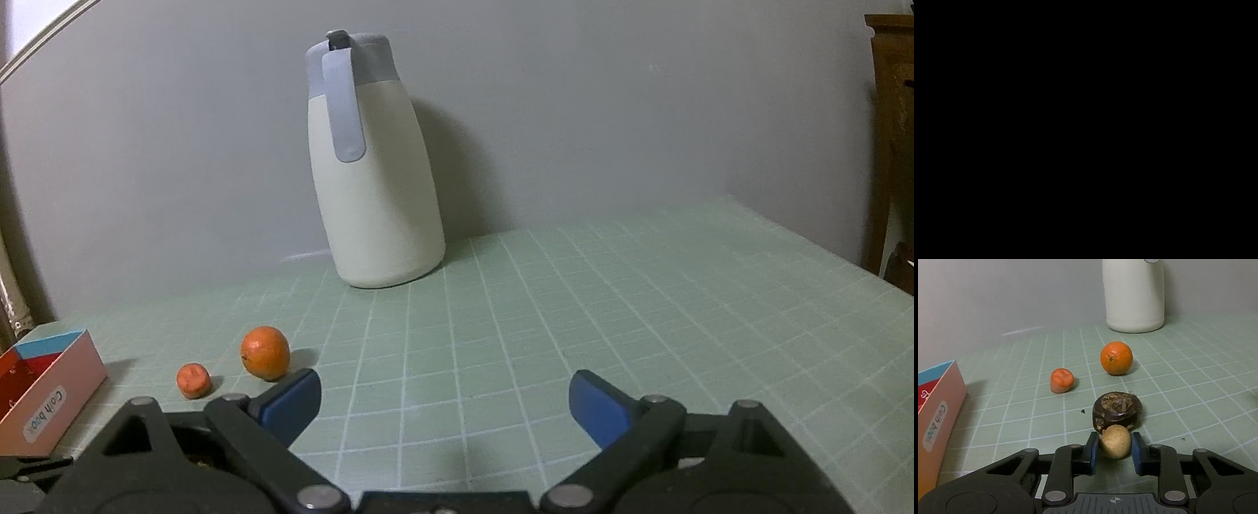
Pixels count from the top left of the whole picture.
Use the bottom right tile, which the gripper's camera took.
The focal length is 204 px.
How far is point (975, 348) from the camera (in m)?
0.465
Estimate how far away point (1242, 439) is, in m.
0.157
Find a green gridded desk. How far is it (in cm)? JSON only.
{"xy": [1211, 391], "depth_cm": 22.4}
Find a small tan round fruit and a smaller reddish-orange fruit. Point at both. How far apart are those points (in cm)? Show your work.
Small tan round fruit: pixel (1115, 442), depth ≈ 14.2 cm
Smaller reddish-orange fruit: pixel (1062, 380), depth ≈ 23.8 cm
Difference in the image plane ≈ 8.0 cm
Depth difference = 23.8 - 14.2 = 9.6 cm
Distance = √(difference in the image plane² + depth difference²) = √(8.0² + 9.6²) = 12.5 cm
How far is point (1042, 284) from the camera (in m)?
0.425
